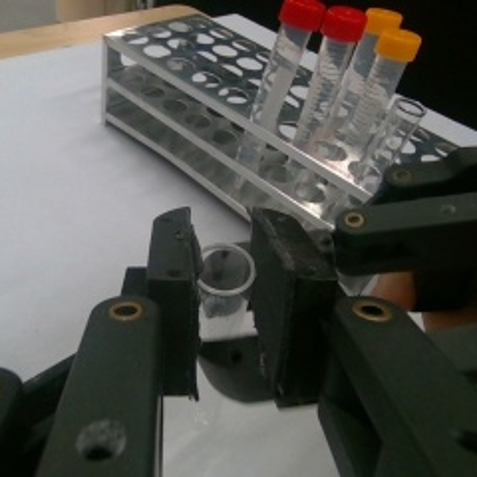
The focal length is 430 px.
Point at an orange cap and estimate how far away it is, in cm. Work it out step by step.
Location: (398, 46)
Endpoints: (380, 39), (418, 51)
Size in the image = sqrt((418 - 380)^2 + (51 - 39)^2) = 40 px
Physical size ≈ 2.1 cm
Distance from the camera = focal length * physical size / size in the image = 430 * 2.1 / 40 = 22.6 cm
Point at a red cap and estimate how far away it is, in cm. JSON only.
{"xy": [344, 22], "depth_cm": 21.3}
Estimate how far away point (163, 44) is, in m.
0.306
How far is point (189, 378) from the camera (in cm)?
8.3
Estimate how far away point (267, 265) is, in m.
0.094
